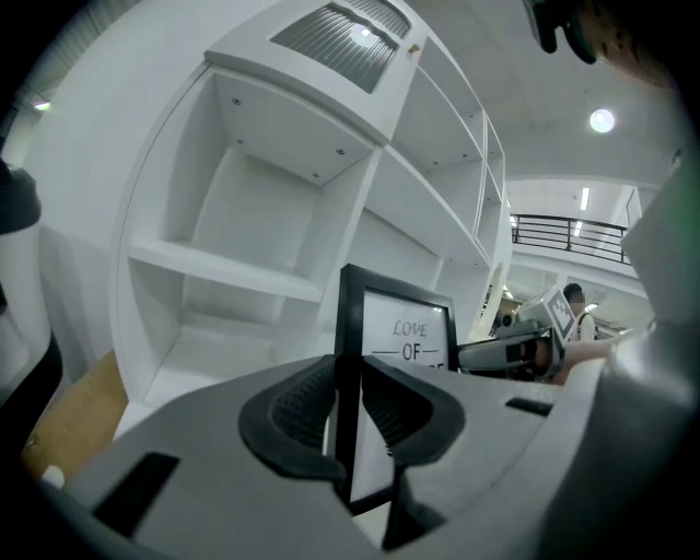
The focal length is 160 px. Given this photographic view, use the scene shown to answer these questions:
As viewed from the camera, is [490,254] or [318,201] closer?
[318,201]

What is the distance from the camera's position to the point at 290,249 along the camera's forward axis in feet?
1.402

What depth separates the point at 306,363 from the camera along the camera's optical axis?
0.089 m

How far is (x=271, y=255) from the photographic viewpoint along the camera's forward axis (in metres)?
0.406

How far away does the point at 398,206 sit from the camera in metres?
0.421

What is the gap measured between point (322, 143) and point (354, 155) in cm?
6.0

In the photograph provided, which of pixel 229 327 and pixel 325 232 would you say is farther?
pixel 229 327

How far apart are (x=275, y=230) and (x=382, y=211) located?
325 mm

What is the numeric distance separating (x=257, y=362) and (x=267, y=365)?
2.6cm

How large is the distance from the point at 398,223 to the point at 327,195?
11.84 inches

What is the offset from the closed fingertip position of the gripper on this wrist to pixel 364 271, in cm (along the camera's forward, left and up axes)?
(1.4, -0.4, 5.8)

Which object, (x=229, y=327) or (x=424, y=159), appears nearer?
(x=229, y=327)

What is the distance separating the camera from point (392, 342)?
0.403ft

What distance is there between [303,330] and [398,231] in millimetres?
519

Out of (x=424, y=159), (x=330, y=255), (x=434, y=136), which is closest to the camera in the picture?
(x=330, y=255)

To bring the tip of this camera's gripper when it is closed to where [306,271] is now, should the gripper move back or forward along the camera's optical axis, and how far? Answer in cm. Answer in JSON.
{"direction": "forward", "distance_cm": 21.8}

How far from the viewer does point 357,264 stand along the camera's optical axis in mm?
559

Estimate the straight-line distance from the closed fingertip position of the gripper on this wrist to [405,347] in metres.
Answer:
0.042

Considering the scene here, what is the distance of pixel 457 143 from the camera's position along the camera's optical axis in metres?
0.411

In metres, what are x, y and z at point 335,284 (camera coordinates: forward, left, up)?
(0.236, 0.020, -0.011)

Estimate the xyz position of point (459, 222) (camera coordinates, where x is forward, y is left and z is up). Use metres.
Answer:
(0.382, -0.297, 0.147)

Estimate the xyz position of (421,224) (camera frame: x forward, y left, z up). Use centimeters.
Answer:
(48.4, -23.0, 16.7)

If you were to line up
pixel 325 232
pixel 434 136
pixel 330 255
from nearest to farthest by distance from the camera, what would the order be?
pixel 330 255 < pixel 325 232 < pixel 434 136

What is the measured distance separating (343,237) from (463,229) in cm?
37.5

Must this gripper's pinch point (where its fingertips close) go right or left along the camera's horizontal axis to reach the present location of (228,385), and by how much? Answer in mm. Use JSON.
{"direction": "left", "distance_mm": 62}

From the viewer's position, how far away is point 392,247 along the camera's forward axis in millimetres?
619

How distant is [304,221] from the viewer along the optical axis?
428 millimetres
